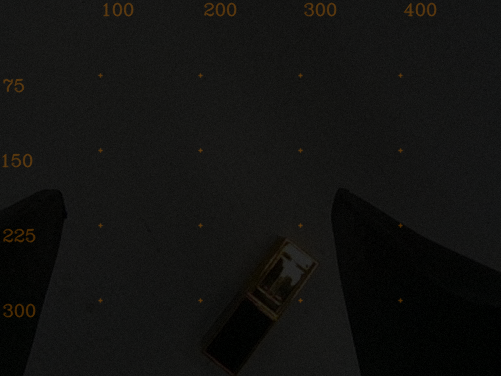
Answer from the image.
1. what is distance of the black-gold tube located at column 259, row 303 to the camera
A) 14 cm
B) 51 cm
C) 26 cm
C
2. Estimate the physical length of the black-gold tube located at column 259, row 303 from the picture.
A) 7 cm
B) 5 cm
A
